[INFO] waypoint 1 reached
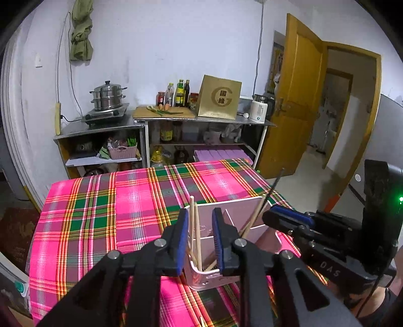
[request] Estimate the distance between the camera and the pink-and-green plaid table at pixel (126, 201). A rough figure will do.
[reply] 387 millimeters, roughly.
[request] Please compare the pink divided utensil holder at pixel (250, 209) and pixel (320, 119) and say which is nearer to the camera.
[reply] It looks like the pink divided utensil holder at pixel (250, 209) is nearer.
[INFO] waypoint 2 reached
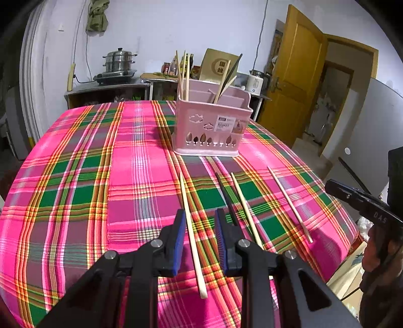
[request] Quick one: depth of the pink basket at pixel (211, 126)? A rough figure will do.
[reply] Depth: 283 millimeters.
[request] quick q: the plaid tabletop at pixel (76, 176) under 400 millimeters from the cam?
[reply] Yes
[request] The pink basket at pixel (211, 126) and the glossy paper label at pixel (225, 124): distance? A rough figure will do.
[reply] It comes to 28 millimeters.
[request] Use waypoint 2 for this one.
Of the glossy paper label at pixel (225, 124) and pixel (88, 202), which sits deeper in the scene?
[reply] The glossy paper label at pixel (225, 124) lies farther out.
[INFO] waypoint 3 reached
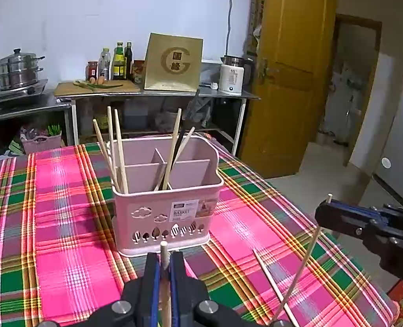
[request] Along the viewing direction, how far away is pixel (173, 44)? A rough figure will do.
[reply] 1135 millimeters, roughly.
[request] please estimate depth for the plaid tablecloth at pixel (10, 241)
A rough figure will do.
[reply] That's 280 millimeters.
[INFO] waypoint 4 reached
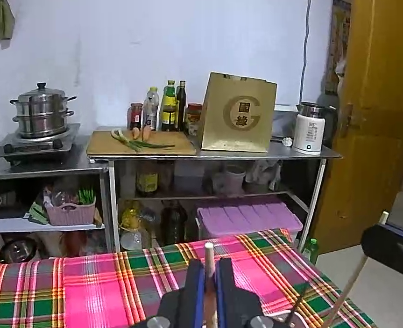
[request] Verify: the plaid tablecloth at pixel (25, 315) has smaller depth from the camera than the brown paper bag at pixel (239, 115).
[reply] Yes
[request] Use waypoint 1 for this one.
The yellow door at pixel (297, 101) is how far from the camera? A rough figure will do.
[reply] Close to 1259 millimeters.
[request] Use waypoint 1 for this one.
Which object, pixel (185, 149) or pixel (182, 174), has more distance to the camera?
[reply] The farther one is pixel (185, 149).
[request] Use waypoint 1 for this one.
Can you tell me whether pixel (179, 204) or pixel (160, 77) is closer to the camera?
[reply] The closer one is pixel (179, 204).
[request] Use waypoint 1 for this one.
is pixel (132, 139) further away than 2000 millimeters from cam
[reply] No
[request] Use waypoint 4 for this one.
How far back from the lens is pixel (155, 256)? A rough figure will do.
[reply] 575 millimeters.
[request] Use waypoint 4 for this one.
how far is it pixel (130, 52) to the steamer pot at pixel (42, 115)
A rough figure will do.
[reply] Just about 566 millimeters.
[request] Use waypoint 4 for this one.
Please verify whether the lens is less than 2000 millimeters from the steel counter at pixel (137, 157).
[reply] Yes
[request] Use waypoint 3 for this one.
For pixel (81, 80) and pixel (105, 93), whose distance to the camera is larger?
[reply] My answer is pixel (81, 80).
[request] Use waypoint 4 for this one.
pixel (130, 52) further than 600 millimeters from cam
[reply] Yes
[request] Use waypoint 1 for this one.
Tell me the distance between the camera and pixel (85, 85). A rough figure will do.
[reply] 968 millimeters or so.
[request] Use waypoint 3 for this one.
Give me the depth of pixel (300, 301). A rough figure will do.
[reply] Pixel (300, 301) sits about 292 millimeters away.
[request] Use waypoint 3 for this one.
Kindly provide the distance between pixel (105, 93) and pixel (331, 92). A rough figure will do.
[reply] It's about 3427 millimeters.
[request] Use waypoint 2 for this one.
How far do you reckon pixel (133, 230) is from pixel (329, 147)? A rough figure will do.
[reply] Best guess: 3378 millimeters.
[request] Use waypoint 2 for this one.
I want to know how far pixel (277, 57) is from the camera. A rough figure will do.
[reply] Somewhere near 1098 millimeters.
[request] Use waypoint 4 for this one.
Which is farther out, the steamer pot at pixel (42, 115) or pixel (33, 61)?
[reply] That's pixel (33, 61).
